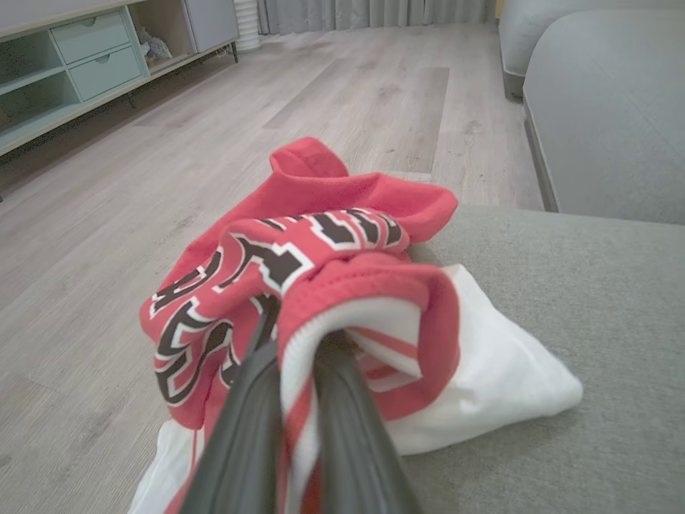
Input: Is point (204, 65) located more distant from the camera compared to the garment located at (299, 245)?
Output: yep
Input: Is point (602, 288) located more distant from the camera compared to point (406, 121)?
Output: nope
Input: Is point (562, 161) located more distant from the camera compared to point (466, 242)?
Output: yep
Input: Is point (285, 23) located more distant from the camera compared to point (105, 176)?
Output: yep
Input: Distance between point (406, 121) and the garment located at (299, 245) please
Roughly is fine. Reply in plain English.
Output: The distance separating point (406, 121) and the garment located at (299, 245) is roughly 150 centimeters.
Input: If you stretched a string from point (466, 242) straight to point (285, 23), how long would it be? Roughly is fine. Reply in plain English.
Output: The vector from point (466, 242) to point (285, 23) has a length of 378 centimeters.
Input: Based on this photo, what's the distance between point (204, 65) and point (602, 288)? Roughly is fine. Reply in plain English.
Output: Point (204, 65) and point (602, 288) sit about 303 centimeters from each other.
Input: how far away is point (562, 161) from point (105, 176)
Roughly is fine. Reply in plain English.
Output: The distance from point (105, 176) to point (562, 161) is 146 centimeters.
